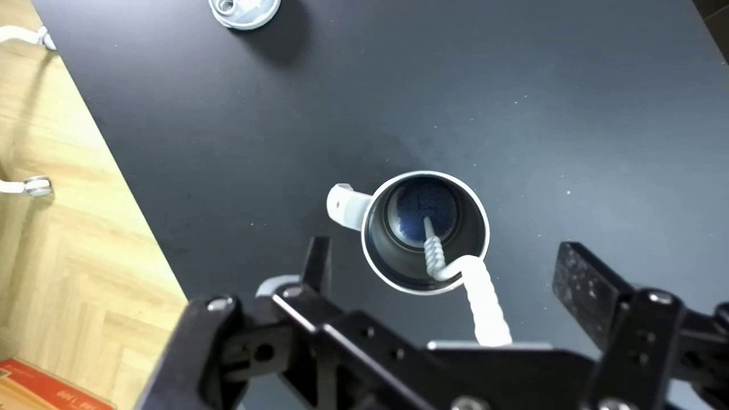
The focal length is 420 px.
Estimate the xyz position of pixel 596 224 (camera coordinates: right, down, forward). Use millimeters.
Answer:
(269, 21, 488)

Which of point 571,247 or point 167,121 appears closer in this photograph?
point 571,247

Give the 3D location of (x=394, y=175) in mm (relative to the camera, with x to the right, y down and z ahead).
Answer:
(35, -39, 515)

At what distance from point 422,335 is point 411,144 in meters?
0.237

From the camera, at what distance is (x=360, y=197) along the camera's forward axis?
303 millimetres

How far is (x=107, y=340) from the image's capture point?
140.1 cm

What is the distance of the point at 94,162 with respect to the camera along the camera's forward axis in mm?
1391

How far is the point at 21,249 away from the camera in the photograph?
1433 millimetres

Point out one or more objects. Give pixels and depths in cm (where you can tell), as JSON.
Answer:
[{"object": "black table", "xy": [540, 114], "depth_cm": 49.0}, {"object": "rod", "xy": [484, 302]}]

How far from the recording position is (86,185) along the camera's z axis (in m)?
1.395

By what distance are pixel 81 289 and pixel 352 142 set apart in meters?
1.341

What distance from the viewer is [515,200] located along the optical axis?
498mm

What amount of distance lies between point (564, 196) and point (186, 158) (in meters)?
0.474

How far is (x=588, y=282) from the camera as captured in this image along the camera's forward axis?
0.137 metres

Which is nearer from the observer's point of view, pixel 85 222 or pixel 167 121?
pixel 167 121

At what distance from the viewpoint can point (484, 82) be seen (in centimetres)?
49.6

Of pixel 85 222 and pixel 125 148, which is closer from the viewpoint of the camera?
pixel 125 148

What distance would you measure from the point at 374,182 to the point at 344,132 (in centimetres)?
7.2
